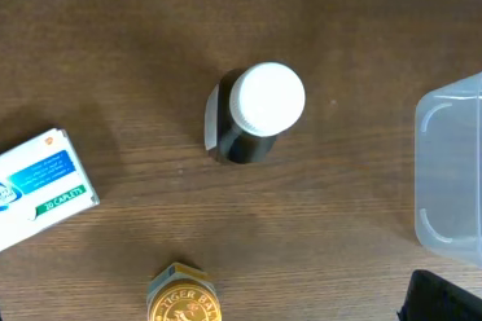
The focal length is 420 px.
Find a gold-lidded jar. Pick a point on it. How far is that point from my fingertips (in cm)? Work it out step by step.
Where the fingertips would meet: at (200, 296), depth ~ 9.5 cm
Gold-lidded jar: at (182, 300), depth ~ 22.5 cm
Forward = object depth - fingertip depth = 22.5 - 9.5 = 13.0 cm
Right of the fingertips ~ -1.1 cm
Down from the fingertips ~ 4.9 cm
Straight-line distance = sqrt(forward**2 + right**2 + down**2) = sqrt(13.0**2 + (-1.1)**2 + 4.9**2) = 13.9 cm
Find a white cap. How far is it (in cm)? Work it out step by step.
Pixel: (268, 89)
Edge pixels: (240, 127), (294, 73)
Span in the image = sqrt((294 - 240)**2 + (127 - 73)**2) = 76 px
Actual span ~ 3.2 cm
Depth = focal length * actual span / span in the image = 420 * 3.2 / 76 = 17.7 cm
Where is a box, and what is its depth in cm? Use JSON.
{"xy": [26, 190], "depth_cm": 24.2}
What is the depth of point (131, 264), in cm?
27.4
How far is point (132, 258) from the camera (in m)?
0.275
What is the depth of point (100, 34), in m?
0.285
